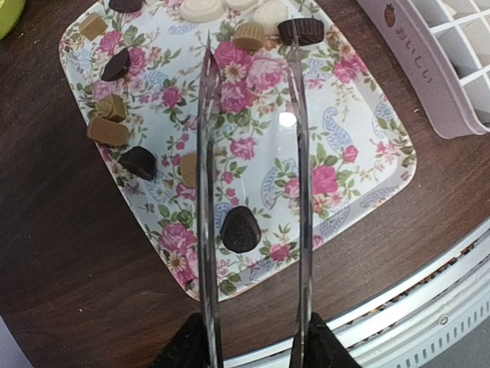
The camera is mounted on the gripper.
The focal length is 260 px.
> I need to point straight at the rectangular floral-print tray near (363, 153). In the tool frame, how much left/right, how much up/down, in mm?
The sideways and vertical offset from the gripper's axis to the rectangular floral-print tray near (363, 153) is 86 millimetres right and 36 millimetres up.
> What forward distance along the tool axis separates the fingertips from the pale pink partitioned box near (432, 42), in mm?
The pale pink partitioned box near (432, 42) is 105 millimetres ahead.
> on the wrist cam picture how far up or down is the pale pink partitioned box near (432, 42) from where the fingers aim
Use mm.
You need 130 millimetres up.
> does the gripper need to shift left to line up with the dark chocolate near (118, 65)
Yes.
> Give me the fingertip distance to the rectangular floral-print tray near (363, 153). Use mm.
The fingertips are 153 millimetres from the rectangular floral-print tray near (363, 153).
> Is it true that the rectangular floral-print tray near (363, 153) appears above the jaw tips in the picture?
Yes.
